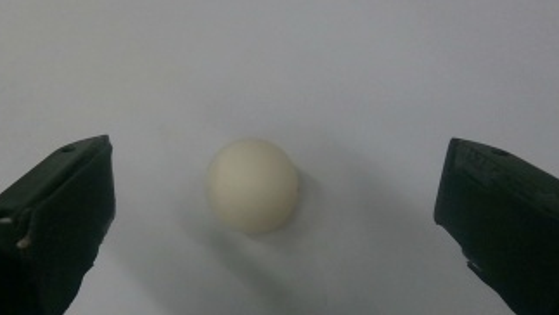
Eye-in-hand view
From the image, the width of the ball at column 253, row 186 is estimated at 3.8 centimetres.
